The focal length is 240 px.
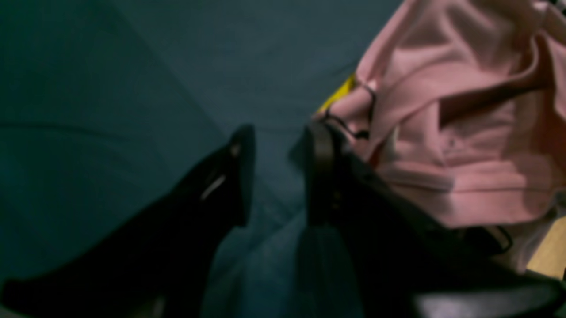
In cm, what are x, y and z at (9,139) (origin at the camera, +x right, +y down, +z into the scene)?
(-17.9, -1.4, 15.1)

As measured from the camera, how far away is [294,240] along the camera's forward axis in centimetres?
17.3

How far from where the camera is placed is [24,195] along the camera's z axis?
0.152m

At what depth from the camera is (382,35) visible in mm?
169

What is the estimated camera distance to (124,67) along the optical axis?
15.9cm

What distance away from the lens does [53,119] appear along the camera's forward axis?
154 mm

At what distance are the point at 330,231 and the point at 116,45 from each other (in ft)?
0.640

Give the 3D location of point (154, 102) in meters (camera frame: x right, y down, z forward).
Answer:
(-0.090, -0.040, 0.162)

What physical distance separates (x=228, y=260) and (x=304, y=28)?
0.574ft

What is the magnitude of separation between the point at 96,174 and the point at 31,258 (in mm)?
68

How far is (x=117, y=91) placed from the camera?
0.159 metres

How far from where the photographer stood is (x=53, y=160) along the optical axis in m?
0.154

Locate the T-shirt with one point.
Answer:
(464, 133)

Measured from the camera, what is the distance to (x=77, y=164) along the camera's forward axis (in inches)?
6.13

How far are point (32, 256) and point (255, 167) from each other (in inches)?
6.10
